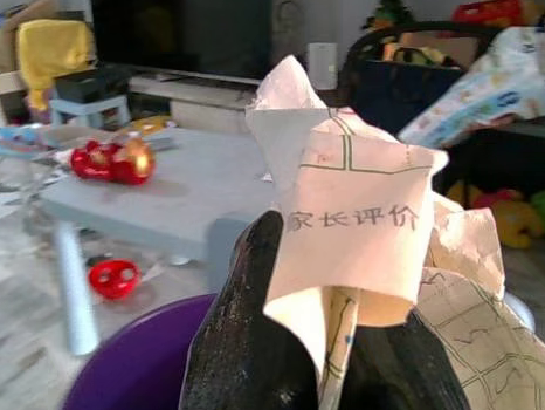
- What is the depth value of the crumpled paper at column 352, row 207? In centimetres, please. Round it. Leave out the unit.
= 7
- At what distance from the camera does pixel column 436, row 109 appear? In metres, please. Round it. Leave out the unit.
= 1.32
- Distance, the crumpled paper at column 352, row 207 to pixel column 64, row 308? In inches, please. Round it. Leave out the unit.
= 48
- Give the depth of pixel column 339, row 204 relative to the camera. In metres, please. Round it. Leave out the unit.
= 0.07
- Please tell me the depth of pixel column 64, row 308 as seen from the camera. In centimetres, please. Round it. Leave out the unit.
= 114
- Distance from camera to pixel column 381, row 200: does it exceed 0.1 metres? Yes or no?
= No
